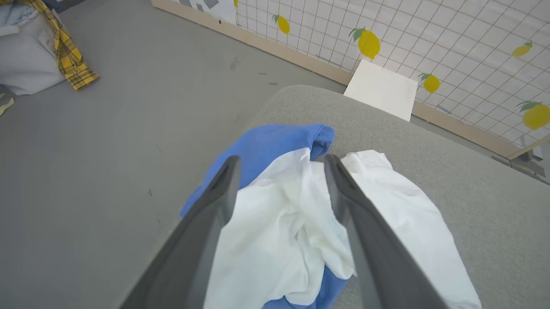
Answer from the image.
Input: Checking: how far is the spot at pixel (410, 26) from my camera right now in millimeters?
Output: around 630 mm
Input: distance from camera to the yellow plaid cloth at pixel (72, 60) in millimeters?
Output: around 775 mm
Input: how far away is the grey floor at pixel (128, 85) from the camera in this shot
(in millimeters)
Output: around 840 mm
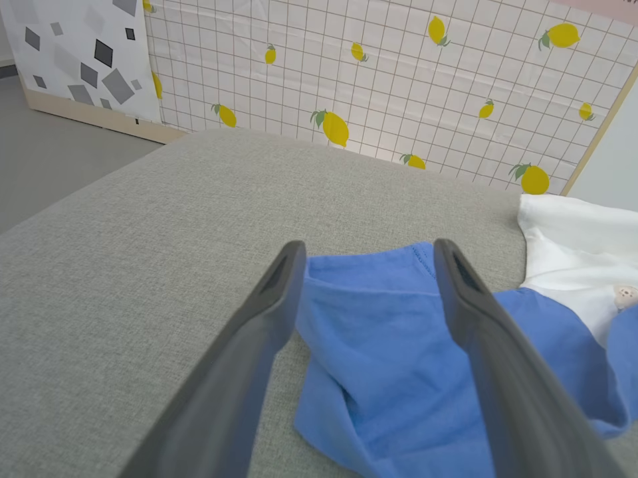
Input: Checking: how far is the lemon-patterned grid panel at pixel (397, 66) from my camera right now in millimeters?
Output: around 786 mm
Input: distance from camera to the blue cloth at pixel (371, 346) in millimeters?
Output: around 163 mm
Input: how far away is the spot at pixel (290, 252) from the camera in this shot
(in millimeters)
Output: around 103 mm
